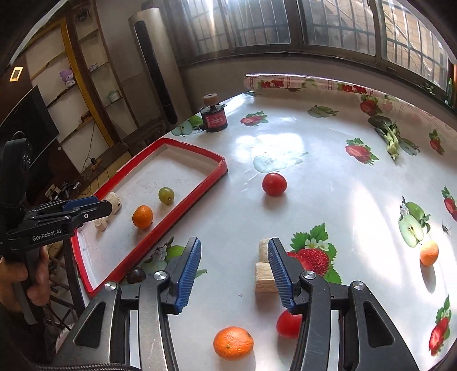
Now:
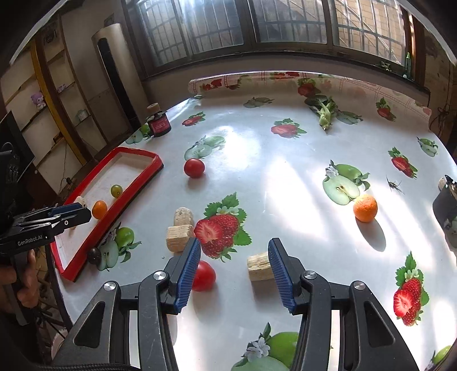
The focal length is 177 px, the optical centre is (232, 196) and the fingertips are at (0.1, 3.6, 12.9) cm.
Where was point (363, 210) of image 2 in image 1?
[429, 257]
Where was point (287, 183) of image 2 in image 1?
[371, 219]
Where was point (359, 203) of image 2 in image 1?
[427, 249]
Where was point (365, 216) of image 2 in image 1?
[429, 261]
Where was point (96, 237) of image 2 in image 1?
[139, 254]
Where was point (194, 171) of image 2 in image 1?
[275, 189]
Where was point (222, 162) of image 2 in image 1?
[302, 181]
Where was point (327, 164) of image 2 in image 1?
[400, 200]
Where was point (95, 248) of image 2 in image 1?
[138, 267]
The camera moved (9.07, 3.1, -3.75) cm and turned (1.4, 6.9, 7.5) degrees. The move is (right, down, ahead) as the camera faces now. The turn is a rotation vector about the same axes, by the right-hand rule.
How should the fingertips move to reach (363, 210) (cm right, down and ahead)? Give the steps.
In image 1: (429, 257)
Lens distortion: too large to triangulate
Depth by eye ~ 16.8 cm
Right of the camera ~ 15.6 cm
Down from the camera ~ 1.7 cm
From the fingertips = (right, down, depth) - fingertips = (15.6, 1.7, 16.8) - (0.1, 3.6, 12.9) = (15.5, -1.9, 3.9) cm
Between the fingers? no
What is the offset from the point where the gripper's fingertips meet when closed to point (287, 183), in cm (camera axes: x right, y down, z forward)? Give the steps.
In image 1: (371, 219)
Lens distortion: too large to triangulate
Depth by eye ~ 24.5 cm
Right of the camera ~ 7.8 cm
Down from the camera ~ -1.8 cm
From the fingertips = (right, down, depth) - fingertips = (7.8, -1.8, 24.5) - (0.1, 3.6, 12.9) = (7.7, -5.4, 11.6) cm
Between the fingers? no
